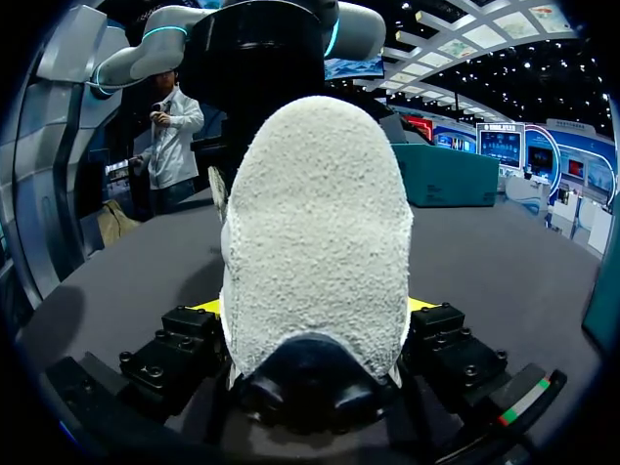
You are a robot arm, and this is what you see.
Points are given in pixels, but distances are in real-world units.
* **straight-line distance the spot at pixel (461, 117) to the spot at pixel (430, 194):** 779.9cm.
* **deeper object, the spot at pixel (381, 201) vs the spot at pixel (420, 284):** The spot at pixel (420, 284).
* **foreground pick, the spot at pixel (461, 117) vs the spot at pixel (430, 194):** The spot at pixel (430, 194).
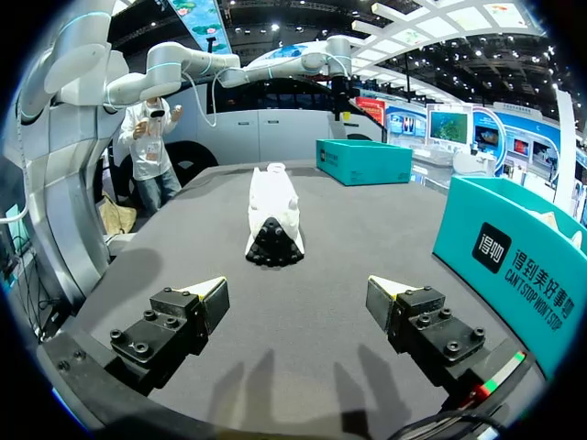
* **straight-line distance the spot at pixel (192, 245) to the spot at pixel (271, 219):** 19.1cm.
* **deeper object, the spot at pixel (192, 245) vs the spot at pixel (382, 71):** The spot at pixel (382, 71).
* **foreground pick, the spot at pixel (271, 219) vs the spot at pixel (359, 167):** The spot at pixel (271, 219).
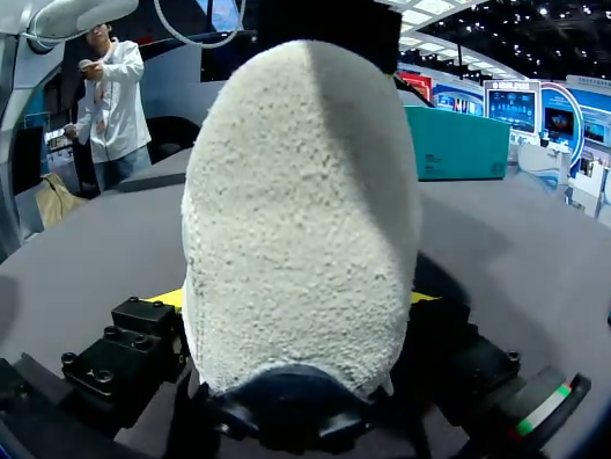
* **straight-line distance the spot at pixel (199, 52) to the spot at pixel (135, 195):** 251.2cm.
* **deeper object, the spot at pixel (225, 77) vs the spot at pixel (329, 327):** The spot at pixel (225, 77).
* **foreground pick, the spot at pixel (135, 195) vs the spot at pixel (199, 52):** The spot at pixel (135, 195).
